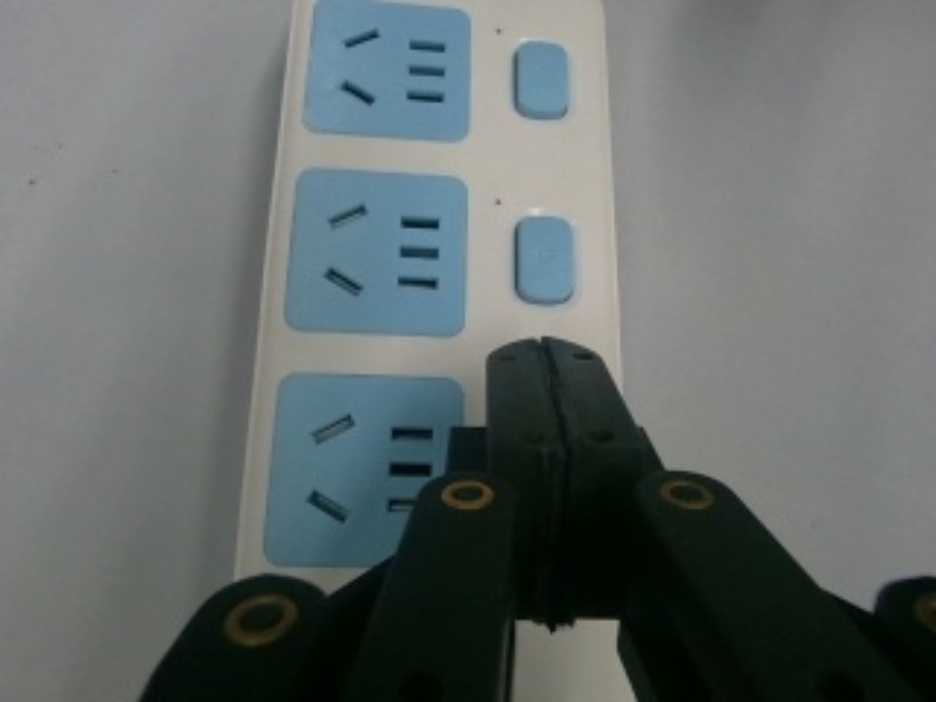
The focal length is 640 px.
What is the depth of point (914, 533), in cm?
15.5
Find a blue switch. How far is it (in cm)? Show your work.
Pixel: (542, 235)
Endpoints: (545, 217), (545, 302)
Span in pixels = 302 - 217 = 85 px
Real span ≈ 1.8 cm
Depth = focal length × real span / span in pixels = 640 × 1.8 / 85 = 13.6 cm
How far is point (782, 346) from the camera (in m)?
0.163
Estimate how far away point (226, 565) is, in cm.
13.8
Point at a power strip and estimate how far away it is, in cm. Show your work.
Pixel: (443, 255)
Endpoints: (264, 275), (619, 311)
Span in pixels = √((619 - 264)² + (311 - 275)²) = 357 px
Real span ≈ 7.0 cm
Depth = focal length × real span / span in pixels = 640 × 7.0 / 357 = 12.5 cm
